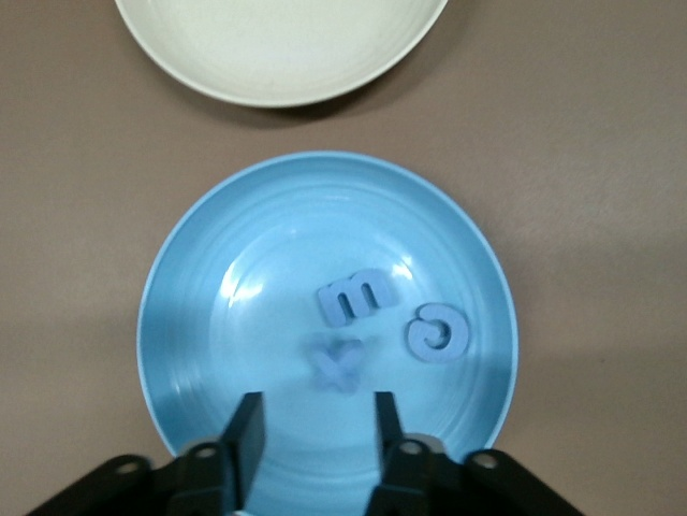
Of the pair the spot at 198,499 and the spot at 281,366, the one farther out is the spot at 281,366.
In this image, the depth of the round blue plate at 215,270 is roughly 0.25 metres.
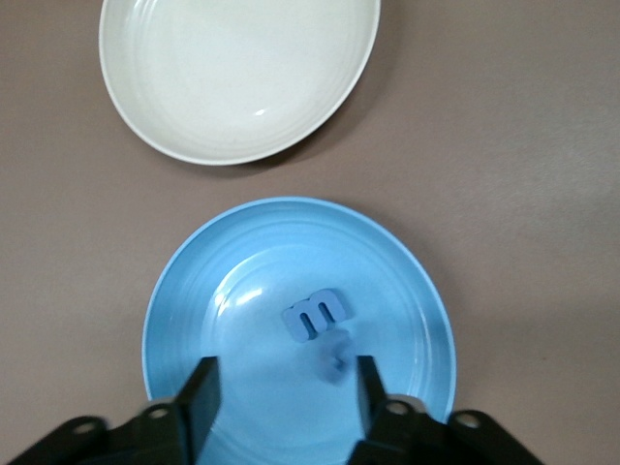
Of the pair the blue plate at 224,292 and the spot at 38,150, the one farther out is the spot at 38,150.
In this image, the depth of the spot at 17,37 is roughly 0.33 metres.
